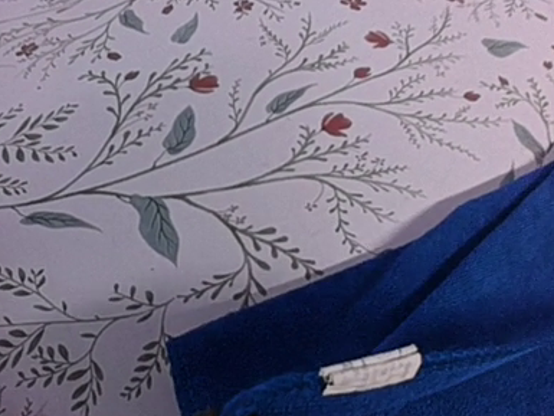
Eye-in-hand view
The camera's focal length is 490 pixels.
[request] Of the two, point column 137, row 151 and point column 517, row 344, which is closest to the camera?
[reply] point column 517, row 344
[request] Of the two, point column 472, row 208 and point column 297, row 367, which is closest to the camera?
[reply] point column 297, row 367
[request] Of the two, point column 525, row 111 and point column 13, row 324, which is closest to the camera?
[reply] point column 13, row 324
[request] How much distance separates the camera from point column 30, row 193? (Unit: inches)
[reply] 8 in
